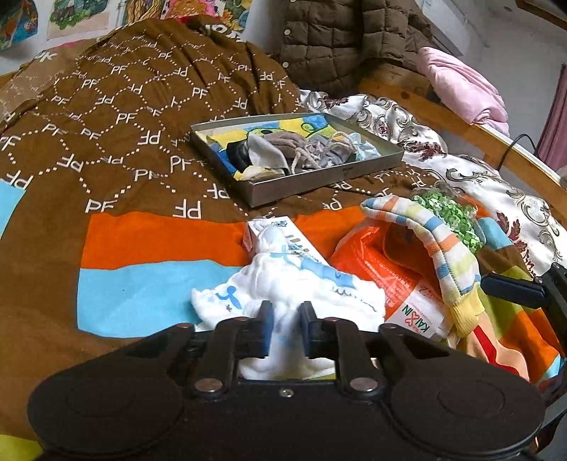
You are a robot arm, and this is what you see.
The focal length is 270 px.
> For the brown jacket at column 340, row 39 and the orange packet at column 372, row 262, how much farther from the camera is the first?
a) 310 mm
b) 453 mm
b)
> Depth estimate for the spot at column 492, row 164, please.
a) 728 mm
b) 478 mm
b)
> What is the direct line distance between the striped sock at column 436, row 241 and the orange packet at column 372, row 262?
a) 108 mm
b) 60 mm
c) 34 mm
b)
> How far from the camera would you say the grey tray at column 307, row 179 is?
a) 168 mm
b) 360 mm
b)
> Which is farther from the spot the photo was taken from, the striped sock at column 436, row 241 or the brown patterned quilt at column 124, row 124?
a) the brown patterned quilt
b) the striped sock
a)
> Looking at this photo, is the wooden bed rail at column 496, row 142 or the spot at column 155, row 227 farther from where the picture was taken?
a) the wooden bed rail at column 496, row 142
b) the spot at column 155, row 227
a)
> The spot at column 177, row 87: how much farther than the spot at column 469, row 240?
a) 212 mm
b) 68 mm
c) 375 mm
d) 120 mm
d)
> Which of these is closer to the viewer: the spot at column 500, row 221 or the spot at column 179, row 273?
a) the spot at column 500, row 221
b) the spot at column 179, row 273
b)
